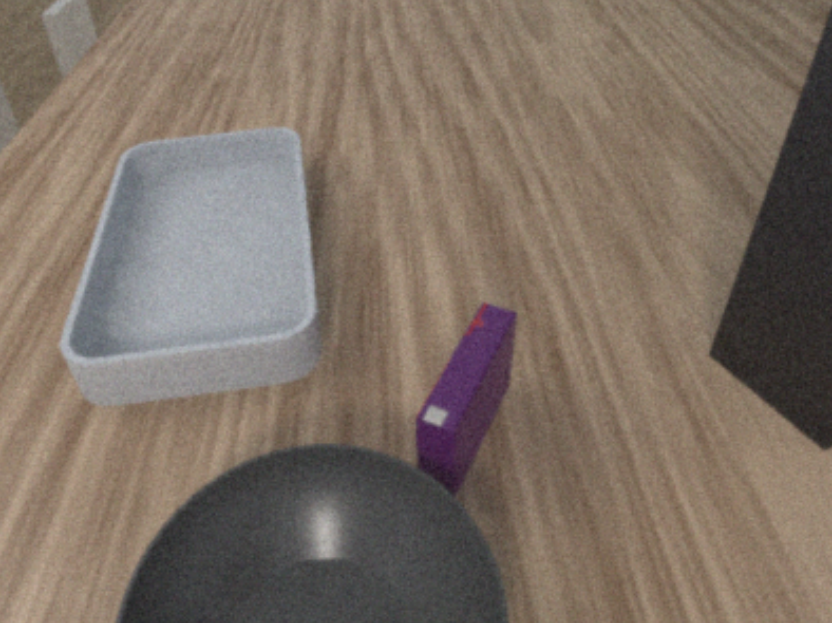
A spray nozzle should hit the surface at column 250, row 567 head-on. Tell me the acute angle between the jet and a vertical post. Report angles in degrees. 39°
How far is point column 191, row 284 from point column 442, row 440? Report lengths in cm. 16 cm
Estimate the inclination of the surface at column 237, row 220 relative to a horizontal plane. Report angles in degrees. 0°
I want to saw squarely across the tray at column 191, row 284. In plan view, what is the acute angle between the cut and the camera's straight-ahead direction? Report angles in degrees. 80°
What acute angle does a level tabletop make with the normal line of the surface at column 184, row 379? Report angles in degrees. 0°
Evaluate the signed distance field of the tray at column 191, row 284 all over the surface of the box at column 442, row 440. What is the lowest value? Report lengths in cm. 6 cm
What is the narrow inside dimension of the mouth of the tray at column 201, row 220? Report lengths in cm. 10 cm
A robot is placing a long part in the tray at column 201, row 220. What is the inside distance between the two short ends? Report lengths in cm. 17 cm
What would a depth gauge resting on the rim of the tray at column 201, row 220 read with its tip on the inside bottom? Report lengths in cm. 2 cm
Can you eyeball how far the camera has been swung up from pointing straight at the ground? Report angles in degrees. 47°
